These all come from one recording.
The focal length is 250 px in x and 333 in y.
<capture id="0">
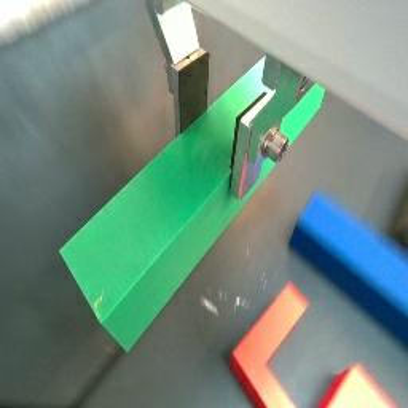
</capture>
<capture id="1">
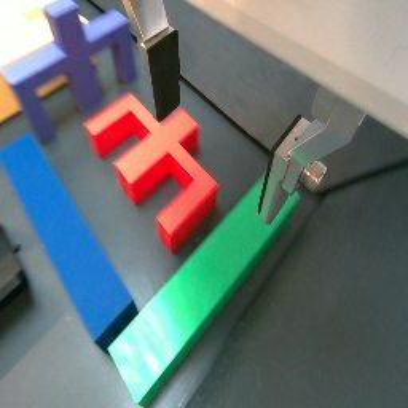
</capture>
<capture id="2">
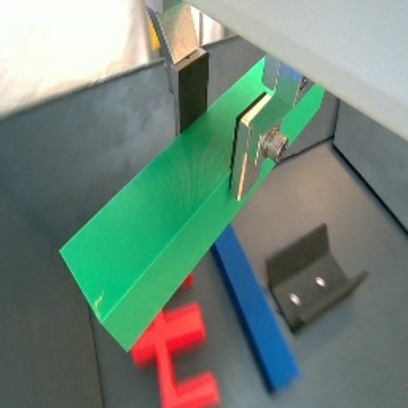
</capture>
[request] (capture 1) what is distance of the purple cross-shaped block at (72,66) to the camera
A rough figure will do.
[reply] 12 in
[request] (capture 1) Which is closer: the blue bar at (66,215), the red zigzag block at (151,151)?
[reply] The blue bar
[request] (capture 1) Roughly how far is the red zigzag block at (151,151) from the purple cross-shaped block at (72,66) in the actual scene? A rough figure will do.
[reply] 5 in
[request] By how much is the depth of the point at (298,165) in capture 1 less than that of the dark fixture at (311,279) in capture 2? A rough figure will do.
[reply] 12 in
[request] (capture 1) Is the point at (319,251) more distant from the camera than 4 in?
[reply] Yes
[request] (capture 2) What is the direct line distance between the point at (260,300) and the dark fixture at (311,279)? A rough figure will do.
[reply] 4 in
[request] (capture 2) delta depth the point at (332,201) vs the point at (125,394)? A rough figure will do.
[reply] 6 in
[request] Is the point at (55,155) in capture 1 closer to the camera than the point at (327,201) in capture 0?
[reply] No
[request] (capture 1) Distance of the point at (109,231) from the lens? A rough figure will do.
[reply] 11 in
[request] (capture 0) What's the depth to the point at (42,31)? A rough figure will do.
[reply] 8 in
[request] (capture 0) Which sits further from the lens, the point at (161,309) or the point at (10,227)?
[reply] The point at (161,309)
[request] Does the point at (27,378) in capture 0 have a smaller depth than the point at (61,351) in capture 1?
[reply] Yes
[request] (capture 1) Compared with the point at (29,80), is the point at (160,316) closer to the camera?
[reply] Yes
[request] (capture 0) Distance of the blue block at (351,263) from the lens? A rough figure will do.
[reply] 9 in
